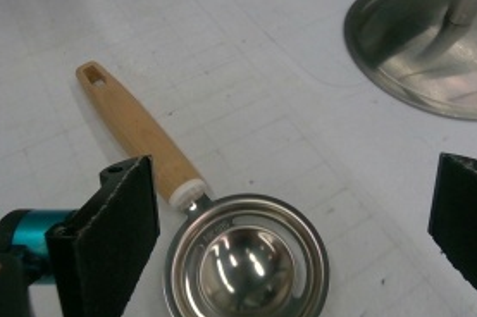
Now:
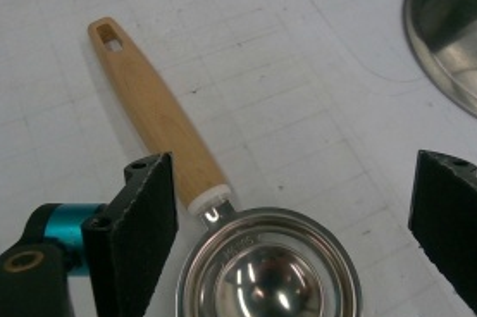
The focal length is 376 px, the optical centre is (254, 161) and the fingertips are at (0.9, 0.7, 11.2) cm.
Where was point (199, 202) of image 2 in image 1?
[178, 193]
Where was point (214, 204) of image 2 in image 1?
[192, 196]
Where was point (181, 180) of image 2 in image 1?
[161, 178]
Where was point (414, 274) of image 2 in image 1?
[376, 241]
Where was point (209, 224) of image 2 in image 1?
[189, 213]
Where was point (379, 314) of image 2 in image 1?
[349, 278]
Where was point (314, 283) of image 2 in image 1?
[284, 251]
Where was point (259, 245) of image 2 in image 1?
[234, 227]
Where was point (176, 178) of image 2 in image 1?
[156, 177]
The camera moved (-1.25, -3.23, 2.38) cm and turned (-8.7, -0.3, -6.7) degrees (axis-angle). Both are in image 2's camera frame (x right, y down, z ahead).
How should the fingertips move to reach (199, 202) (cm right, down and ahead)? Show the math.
Same point in image 1: (178, 193)
Lens distortion: small
Without the rotation = (178, 193) rotated by (8.7, 0.3, 6.7) degrees = (180, 127)
Disparity in y = 127 - 202 = -75 px
Pixels from centre = 127 - 161 = -34 px
Depth = (focal length * move down - pixels from centre * move ahead) / disparity = (376 * (-3.23) - (-34) * 2.38) / (-75) = (-1214.48 - (-80.92)) / (-75) = -1133.56 / (-75) = 15.1 cm
Right of the camera = (x - centre x) * depth / focal length = (199 - 254) * 15.1 / 376 = -2.2 cm
Down from the camera = (y - centre y) * depth / focal length = (202 - 161) * 15.1 / 376 = 1.6 cm
Offset = (right, down, depth) - fingertips = (-2.2, 1.6, 15.1) - (0.9, 0.7, 11.2) = (-3.1, 0.9, 3.9) cm
Would the fingertips close on that exact spot? no
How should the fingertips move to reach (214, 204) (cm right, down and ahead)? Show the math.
Same point in image 1: (192, 196)
Lens distortion: small
Without the rotation = (192, 196) rotated by (8.7, 0.3, 6.7) degrees = (194, 132)
Disparity in y = 132 - 204 = -72 px
Pixels from centre = 132 - 161 = -29 px
Depth = (focal length * move down - pixels from centre * move ahead) / disparity = (376 * (-3.23) - (-29) * 2.38) / (-72) = (-1214.48 - (-69.02)) / (-72) = -1145.46 / (-72) = 15.9 cm
Right of the camera = (x - centre x) * depth / focal length = (214 - 254) * 15.9 / 376 = -1.7 cm
Down from the camera = (y - centre y) * depth / focal length = (204 - 161) * 15.9 / 376 = 1.8 cm
Offset = (right, down, depth) - fingertips = (-1.7, 1.8, 15.9) - (0.9, 0.7, 11.2) = (-2.6, 1.1, 4.7) cm
Would the fingertips close on that exact spot? no
